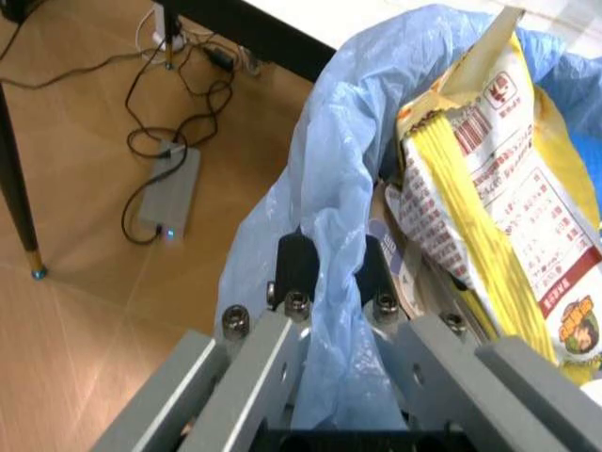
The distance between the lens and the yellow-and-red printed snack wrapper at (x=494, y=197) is 10.2 cm.
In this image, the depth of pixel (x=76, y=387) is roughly 74.9 cm.
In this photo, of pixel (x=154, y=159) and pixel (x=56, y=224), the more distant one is pixel (x=154, y=159).
